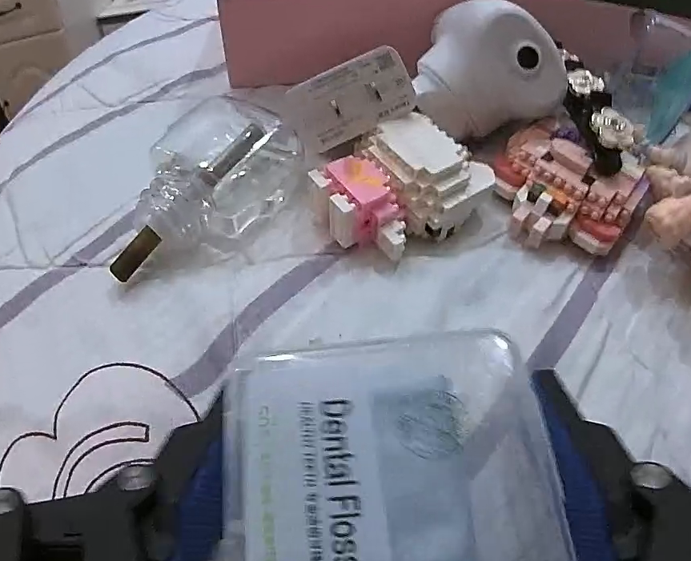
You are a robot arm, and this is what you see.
How far into the scene is the surface at (377, 514), counting from the camera?
8.0 cm

How far into the scene is the surface at (544, 431), counting from the camera?
9.3 cm

How far into the scene is the surface at (256, 458), counting from the camera?
8.9 cm

How far into the scene is the surface at (149, 31), counting from the camera?
25.8 cm

How far into the scene is the surface at (494, 414), counting from the camera?
9.6 cm

How far into the scene is the surface at (351, 511), counting from the camera?
8.1 cm

